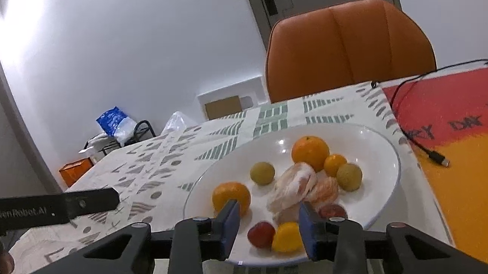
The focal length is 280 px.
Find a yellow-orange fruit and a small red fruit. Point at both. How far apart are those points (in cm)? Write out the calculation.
Yellow-orange fruit: at (285, 237), depth ≈ 21.2 cm
Small red fruit: at (261, 234), depth ≈ 22.3 cm
Difference across the image ≈ 2.0 cm
Depth difference = 22.3 - 21.2 = 1.1 cm
Total distance = sqrt(difference across the image^2 + depth difference^2) = sqrt(2.0^2 + 1.1^2) = 2.3 cm
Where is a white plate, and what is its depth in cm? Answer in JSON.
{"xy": [381, 143], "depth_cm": 25.9}
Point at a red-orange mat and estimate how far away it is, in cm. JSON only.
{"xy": [479, 162], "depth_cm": 23.4}
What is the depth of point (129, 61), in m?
1.81
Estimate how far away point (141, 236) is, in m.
0.08
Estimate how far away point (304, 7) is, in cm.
154.2
